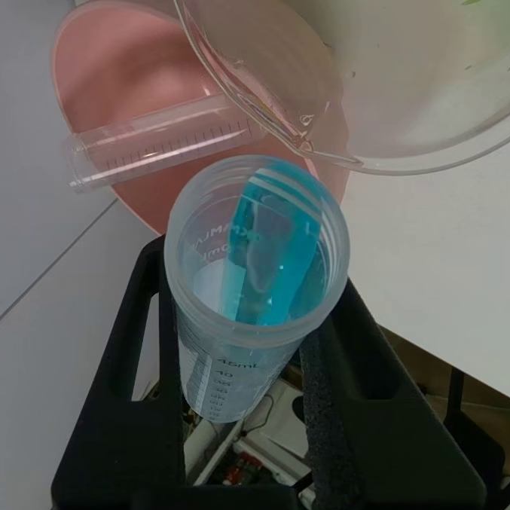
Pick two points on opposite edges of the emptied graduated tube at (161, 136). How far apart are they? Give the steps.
Real size ≈ 2.9 cm
Edges: (154, 112), (170, 167)
Size in pixels = √((170 − 154)² + (167 − 112)²) = 57 px
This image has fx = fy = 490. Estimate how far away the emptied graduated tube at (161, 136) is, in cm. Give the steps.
Depth = focal length × real size ÷ size in pixels = 490 × 2.9 ÷ 57 = 24.9 cm
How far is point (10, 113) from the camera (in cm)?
30.4
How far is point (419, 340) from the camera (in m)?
0.350
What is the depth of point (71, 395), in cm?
56.4
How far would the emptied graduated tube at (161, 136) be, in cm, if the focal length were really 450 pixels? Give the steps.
Depth = focal length × real size ÷ size in pixels = 450 × 2.9 ÷ 57 = 22.9 cm
